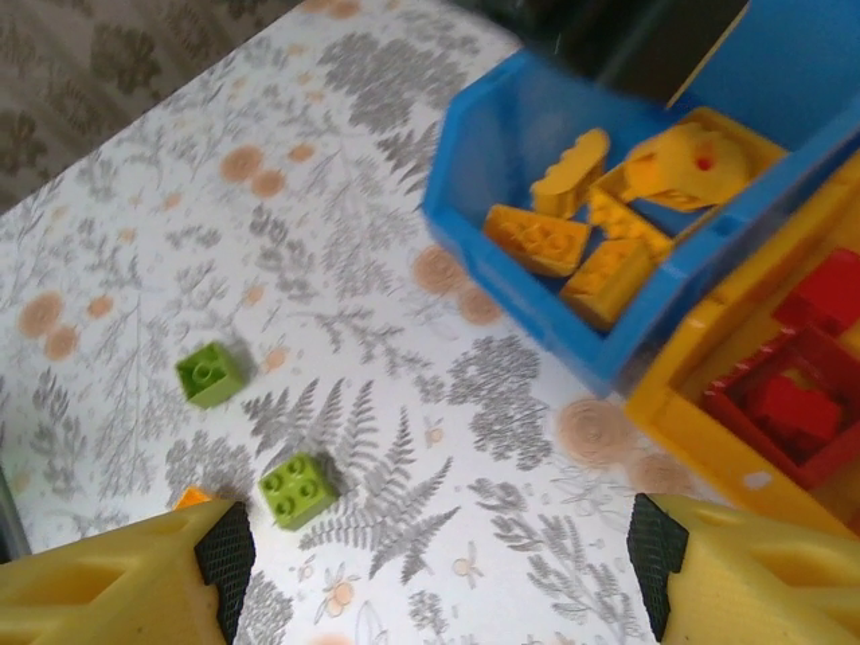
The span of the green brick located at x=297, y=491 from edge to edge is 3.3cm.
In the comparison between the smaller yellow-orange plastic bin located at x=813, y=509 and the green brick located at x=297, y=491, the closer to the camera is the smaller yellow-orange plastic bin.
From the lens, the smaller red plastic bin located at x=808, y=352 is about 27.4cm away.
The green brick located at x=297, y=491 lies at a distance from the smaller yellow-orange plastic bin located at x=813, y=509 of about 24.9cm.
